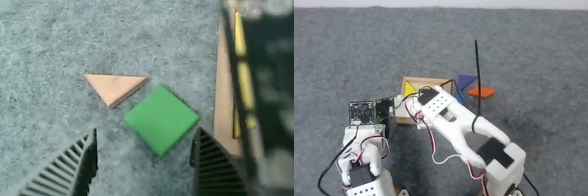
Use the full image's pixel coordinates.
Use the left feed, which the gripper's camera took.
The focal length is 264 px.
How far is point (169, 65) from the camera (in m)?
0.193
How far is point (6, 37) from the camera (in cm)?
23.9
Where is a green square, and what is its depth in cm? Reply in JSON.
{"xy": [161, 119], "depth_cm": 16.5}
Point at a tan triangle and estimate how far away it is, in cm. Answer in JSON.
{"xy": [114, 85], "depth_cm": 18.7}
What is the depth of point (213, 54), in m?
0.187
